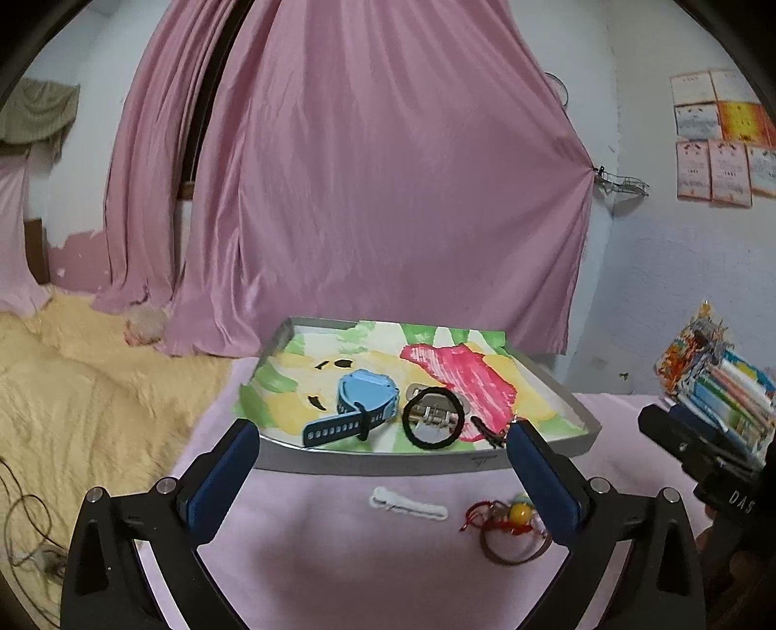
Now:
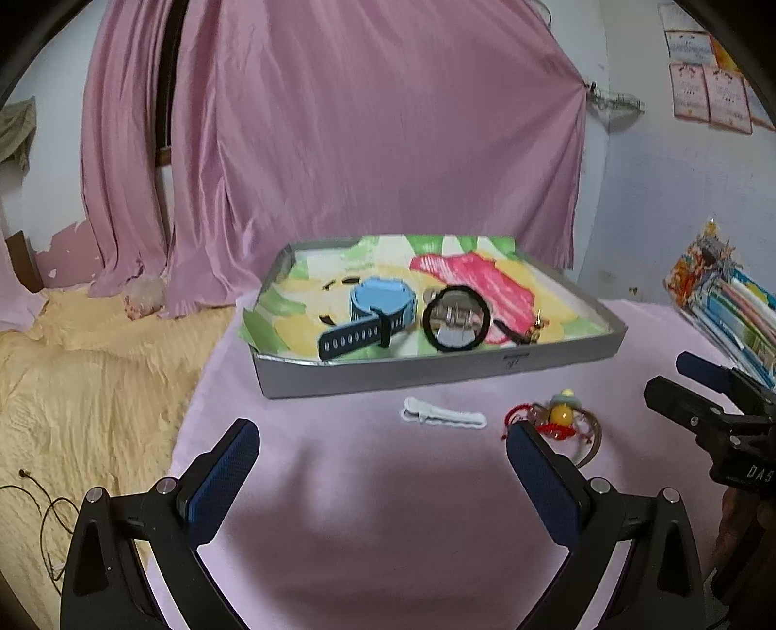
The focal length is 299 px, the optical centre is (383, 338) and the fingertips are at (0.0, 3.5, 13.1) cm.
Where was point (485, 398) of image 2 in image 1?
[450, 492]
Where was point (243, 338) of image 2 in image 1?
[235, 412]
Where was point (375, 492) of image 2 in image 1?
[342, 561]
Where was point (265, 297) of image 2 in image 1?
[260, 371]
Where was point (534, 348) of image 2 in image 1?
[502, 451]
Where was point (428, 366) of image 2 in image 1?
[400, 461]
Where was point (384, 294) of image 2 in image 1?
[370, 389]
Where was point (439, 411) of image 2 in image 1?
[405, 502]
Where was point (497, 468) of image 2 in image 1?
[454, 556]
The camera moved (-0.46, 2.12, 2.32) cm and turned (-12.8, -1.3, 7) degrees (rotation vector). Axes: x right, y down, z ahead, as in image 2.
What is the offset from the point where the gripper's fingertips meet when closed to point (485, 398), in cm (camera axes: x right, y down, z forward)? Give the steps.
In image 1: (450, 492)
Lens distortion: too large to triangulate
Estimated depth ~ 20.3 cm
Right of the camera ~ 7.3 cm
Down from the camera ~ 4.3 cm
Offset = (right, down, depth) - fingertips = (7.3, 4.3, 20.3) - (0.0, 3.5, 13.1) = (7.3, 0.8, 7.2) cm
If I closed now, would that point be between the fingertips? no
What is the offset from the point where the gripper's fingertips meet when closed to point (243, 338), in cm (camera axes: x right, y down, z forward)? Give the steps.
In image 1: (235, 412)
Lens distortion: too large to triangulate
Estimated depth ~ 16.8 cm
Right of the camera ~ -8.6 cm
Down from the camera ~ 0.0 cm
Offset = (right, down, depth) - fingertips = (-8.6, 0.0, 16.8) - (0.0, 3.5, 13.1) = (-8.6, -3.5, 3.7) cm
If I closed now, would that point be between the fingertips? no
